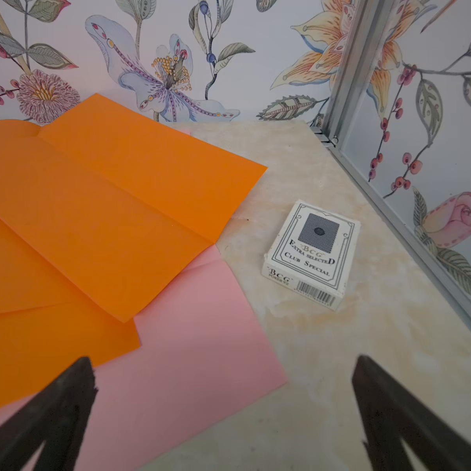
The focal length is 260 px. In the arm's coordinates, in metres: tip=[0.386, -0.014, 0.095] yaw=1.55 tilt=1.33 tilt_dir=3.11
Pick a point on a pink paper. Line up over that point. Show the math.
Pink paper: pixel (203, 367)
Spot straight below the gripper: (217, 441)
Error right in the image ≈ -0.011 m
Error up in the image ≈ 0.037 m
Image right, in the arm's axes = (cos(yaw), sin(yaw)) = (cos(1.55), sin(1.55)) = (0.021, 1.000)
Image up, in the arm's axes = (-sin(yaw), cos(yaw)) = (-1.000, 0.021)
Move = error right × image right + error up × image up = -0.011 × (0.021, 1.000) + 0.037 × (-1.000, 0.021) = (-0.037, -0.010) m
Target = tip + move = (0.386, -0.014) + (-0.037, -0.010) = (0.349, -0.024) m
Length of the move = √((-0.037)² + (-0.010)²) = 0.038 m
Already lined up (within 0.02 m)? 0.038 ≥ 0.02, so no
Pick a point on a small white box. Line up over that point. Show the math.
Small white box: pixel (308, 257)
Spot straight below the gripper: (217, 441)
Error right in the image ≈ 0.074 m
Error up in the image ≈ 0.116 m
Image right, in the arm's axes = (cos(yaw), sin(yaw)) = (cos(1.55), sin(1.55)) = (0.021, 1.000)
Image up, in the arm's axes = (-sin(yaw), cos(yaw)) = (-1.000, 0.021)
Move = error right × image right + error up × image up = 0.074 × (0.021, 1.000) + 0.116 × (-1.000, 0.021) = (-0.114, 0.076) m
Target = tip + move = (0.386, -0.014) + (-0.114, 0.076) = (0.272, 0.062) m
Length of the move = √((-0.114)² + 0.076²) = 0.137 m
Already lined up (within 0.02 m)? 0.137 ≥ 0.02, so no
